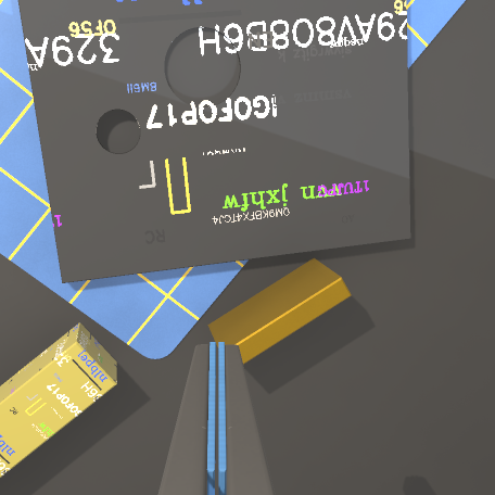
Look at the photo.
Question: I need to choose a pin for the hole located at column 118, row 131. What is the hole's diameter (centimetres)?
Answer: 2

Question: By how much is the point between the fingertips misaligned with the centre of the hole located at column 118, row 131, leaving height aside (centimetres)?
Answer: 5

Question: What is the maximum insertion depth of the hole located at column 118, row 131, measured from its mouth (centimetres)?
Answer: 1

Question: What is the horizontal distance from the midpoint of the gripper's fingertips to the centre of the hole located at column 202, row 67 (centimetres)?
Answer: 8

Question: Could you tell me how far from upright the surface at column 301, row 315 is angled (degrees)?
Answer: 90

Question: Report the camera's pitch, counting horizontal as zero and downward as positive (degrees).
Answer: 74

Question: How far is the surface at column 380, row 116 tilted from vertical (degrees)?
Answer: 90

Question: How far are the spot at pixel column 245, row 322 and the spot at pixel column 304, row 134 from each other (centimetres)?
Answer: 10

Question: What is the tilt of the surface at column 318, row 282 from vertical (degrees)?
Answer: 0

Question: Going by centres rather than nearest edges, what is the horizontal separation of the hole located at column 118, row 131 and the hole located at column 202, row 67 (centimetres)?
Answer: 5

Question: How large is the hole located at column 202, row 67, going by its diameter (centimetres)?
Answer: 4

